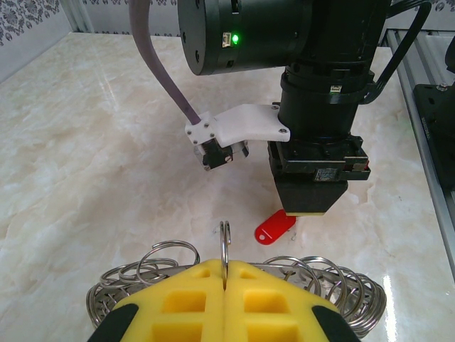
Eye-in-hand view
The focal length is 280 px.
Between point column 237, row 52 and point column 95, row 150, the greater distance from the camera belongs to point column 95, row 150.
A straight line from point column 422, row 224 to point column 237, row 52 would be 26.0 centimeters long.
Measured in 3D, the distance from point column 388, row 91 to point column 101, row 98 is 46.1 centimeters.
